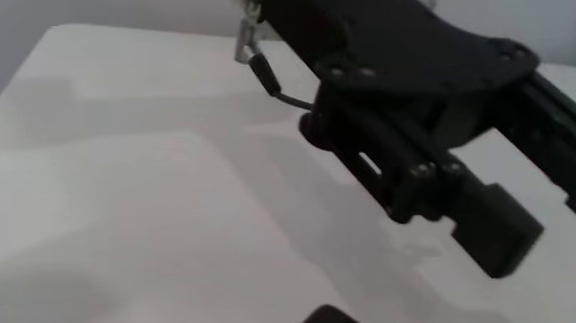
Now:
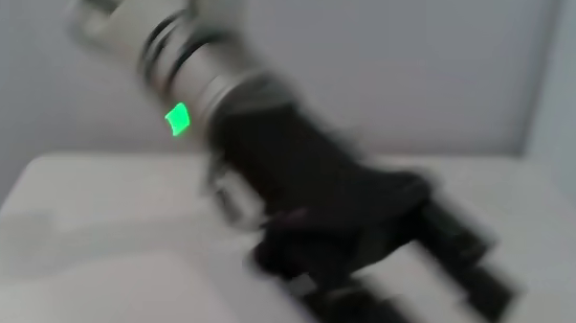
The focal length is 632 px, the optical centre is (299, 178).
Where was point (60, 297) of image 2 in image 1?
[76, 168]
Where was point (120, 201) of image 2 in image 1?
[146, 75]
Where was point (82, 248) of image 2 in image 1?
[102, 119]
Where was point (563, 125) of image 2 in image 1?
out of view
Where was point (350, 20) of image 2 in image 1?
out of view
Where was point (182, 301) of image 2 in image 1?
[211, 185]
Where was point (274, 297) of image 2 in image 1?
[313, 191]
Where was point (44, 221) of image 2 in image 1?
[62, 87]
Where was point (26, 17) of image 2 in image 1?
out of view
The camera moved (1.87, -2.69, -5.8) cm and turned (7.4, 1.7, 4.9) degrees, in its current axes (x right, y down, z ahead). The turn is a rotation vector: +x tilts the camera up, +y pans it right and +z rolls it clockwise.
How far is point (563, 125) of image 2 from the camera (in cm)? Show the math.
Match in image 1: out of view, so can't triangulate
Depth by eye ~ 70.6 cm
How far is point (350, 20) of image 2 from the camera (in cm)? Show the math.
Match in image 1: out of view, so can't triangulate
Depth by eye ~ 69.9 cm
